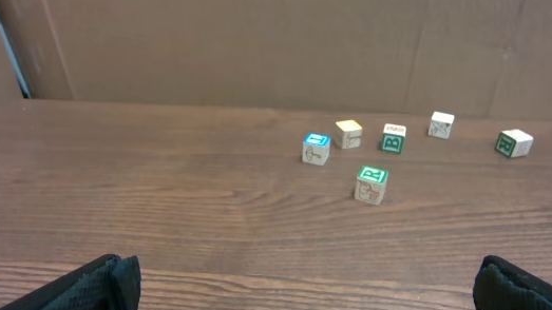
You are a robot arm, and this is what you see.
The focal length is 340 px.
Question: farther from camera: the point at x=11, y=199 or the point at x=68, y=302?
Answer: point at x=11, y=199

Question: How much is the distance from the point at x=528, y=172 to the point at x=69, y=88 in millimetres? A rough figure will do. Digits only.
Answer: 820

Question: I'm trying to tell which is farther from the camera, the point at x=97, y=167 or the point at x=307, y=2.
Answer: point at x=307, y=2

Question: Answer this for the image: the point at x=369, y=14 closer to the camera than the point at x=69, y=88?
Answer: Yes.

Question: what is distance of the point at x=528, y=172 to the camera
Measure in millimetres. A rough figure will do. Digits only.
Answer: 441

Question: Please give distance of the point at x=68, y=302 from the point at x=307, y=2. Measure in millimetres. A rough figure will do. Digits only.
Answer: 555

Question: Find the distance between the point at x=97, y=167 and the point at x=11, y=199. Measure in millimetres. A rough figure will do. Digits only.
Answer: 95

